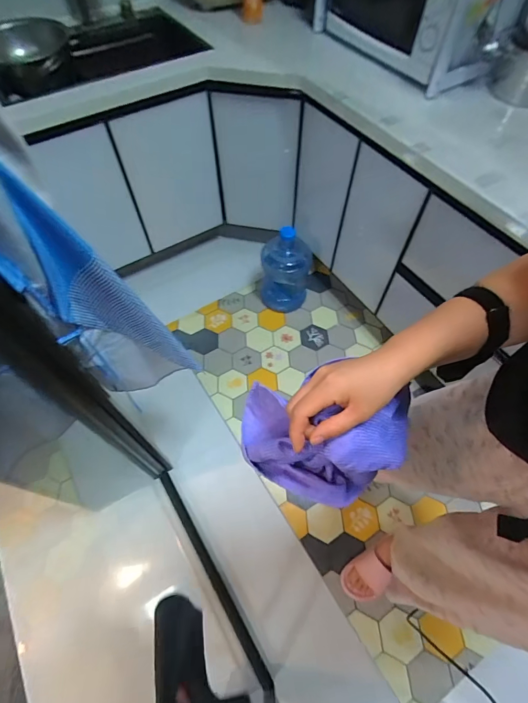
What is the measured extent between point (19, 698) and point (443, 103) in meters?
1.998

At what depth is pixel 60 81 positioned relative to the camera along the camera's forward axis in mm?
1084

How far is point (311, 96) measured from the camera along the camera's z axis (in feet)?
3.594

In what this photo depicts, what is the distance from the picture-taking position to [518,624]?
479 mm

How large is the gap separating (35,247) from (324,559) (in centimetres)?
110.7

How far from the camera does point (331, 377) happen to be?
343 millimetres

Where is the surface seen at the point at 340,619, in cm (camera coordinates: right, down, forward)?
(21.5, 75.6, 102.8)

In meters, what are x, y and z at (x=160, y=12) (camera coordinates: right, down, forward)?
(-0.327, -1.076, 1.156)

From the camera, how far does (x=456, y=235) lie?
1.086m

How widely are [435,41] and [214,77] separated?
2.080 ft

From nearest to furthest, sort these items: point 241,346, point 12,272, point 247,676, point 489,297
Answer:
point 489,297
point 12,272
point 247,676
point 241,346

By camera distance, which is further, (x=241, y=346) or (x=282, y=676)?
(x=241, y=346)

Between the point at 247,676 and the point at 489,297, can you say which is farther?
the point at 247,676

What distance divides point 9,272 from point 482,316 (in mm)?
554

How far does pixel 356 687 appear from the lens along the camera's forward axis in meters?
1.011

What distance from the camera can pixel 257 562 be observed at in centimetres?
111.7

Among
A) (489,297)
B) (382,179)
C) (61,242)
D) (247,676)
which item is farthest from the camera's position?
(382,179)

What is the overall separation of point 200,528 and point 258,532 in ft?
0.597

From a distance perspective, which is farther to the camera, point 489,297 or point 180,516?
point 180,516

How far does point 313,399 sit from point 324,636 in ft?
3.276

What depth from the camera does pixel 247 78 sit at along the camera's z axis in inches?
45.18

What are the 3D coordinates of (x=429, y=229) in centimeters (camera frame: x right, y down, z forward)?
(48.5, -35.8, 106.6)

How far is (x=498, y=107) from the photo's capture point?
1.066 m
